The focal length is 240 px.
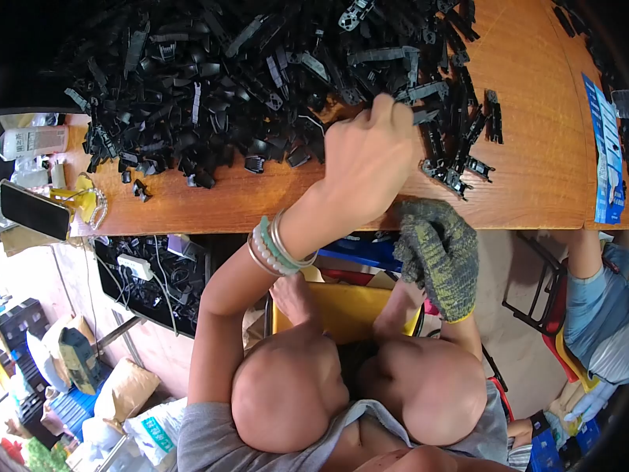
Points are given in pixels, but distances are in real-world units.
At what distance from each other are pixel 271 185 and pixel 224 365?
0.200 metres

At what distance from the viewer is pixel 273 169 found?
0.253m

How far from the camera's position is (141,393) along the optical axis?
117.6cm

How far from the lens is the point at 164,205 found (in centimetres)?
27.8

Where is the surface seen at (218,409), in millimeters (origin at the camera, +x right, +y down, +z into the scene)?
(-87, 168, 174)

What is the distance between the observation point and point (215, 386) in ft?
0.631

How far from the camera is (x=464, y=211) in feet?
0.773

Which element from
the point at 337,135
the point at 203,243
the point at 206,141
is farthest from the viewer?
the point at 203,243

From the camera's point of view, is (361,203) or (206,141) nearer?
(361,203)

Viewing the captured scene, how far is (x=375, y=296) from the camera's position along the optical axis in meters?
0.500

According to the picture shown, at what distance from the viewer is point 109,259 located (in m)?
0.725

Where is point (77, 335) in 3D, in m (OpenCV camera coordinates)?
(-0.814, 0.361, 0.474)

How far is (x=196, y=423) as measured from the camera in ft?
0.517

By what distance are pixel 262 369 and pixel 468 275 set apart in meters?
0.204

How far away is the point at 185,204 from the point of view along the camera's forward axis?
0.898 feet

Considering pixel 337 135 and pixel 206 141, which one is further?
pixel 206 141

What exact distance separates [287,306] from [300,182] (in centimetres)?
31.4

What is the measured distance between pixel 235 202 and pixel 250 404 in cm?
21.2

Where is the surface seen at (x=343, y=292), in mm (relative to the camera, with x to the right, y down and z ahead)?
(62, 119, 503)

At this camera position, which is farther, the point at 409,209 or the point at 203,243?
the point at 203,243

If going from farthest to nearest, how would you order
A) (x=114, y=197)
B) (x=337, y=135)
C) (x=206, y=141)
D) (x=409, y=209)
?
(x=114, y=197), (x=206, y=141), (x=409, y=209), (x=337, y=135)

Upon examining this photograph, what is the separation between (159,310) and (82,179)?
63.1 centimetres

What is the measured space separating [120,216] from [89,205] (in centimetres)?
10.1
